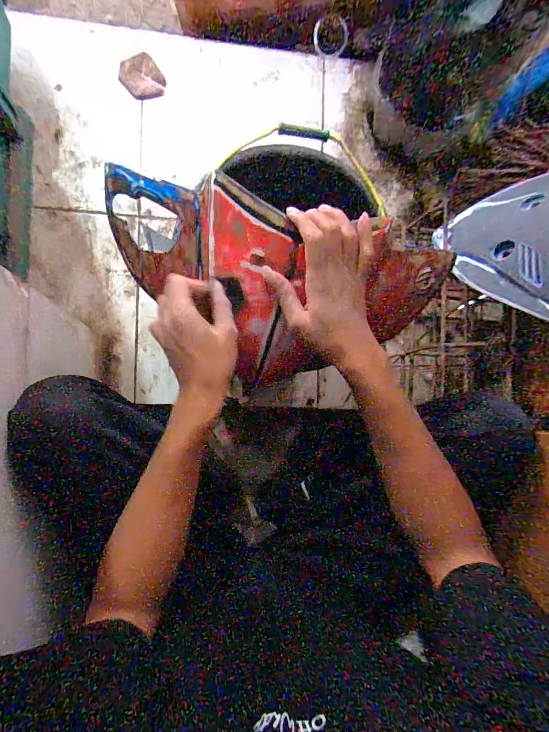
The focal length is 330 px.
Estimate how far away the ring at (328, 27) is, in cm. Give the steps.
Edge pixels: (330, 13), (330, 58)
True span: about 9.9 cm
Span in pixels = 58 - 13 = 45 px
Distance = focal length * true span / span in pixels = 330 * 9.9 / 45 = 72.6 cm
